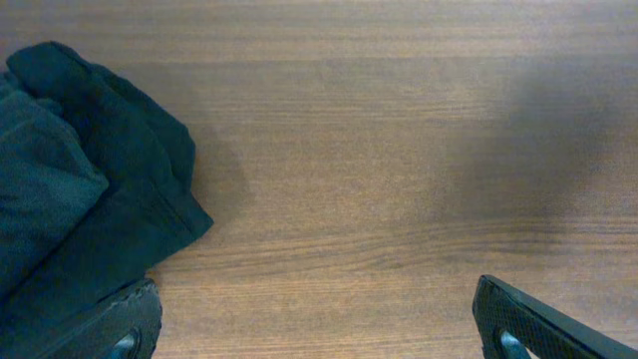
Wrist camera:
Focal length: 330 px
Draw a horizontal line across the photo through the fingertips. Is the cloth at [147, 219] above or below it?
Above.
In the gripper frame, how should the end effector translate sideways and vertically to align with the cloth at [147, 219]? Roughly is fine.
Left by 14cm, down by 7cm.
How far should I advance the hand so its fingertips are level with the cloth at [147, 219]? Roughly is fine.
15cm.
